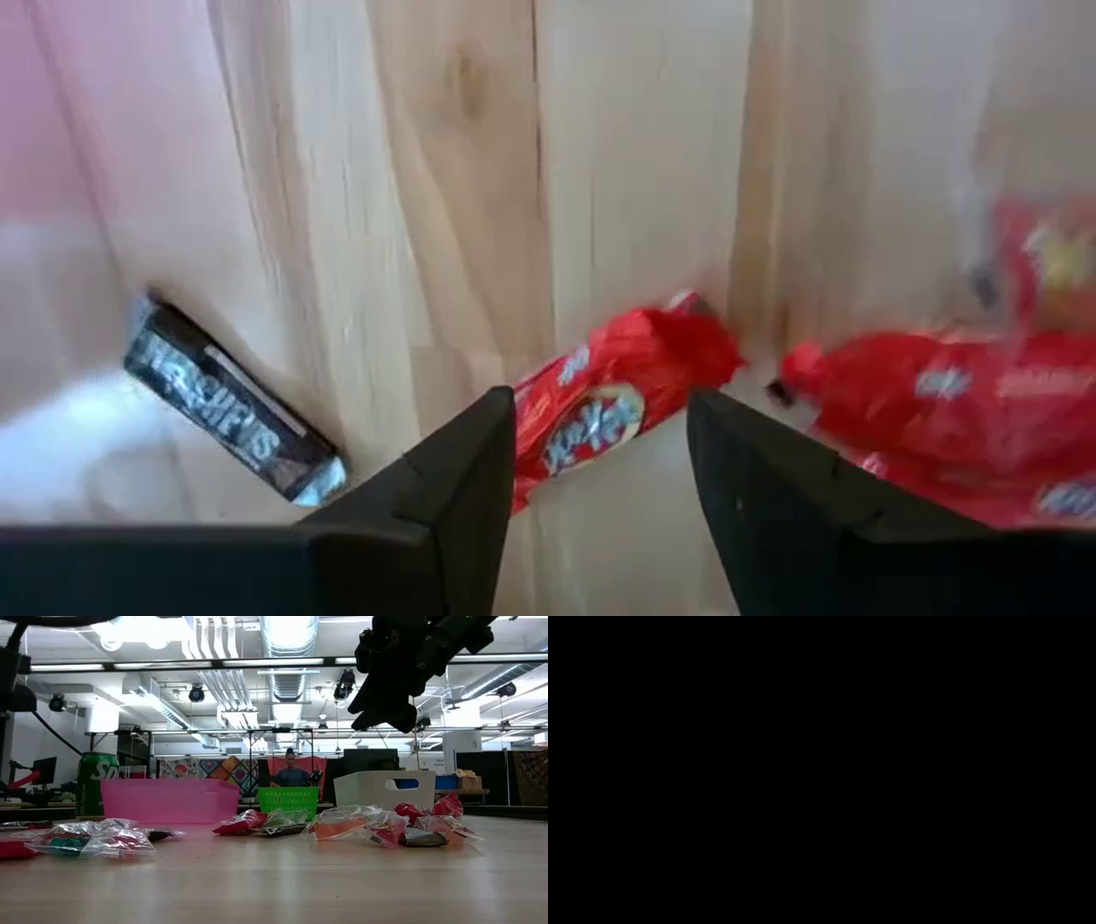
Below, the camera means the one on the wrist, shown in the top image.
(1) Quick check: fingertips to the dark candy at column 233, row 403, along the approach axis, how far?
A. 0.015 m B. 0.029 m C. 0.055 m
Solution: C. 0.055 m
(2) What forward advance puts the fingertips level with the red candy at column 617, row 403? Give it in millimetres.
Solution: 23 mm
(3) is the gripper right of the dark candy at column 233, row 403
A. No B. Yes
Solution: B. Yes
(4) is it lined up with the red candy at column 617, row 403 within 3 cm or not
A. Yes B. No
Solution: A. Yes
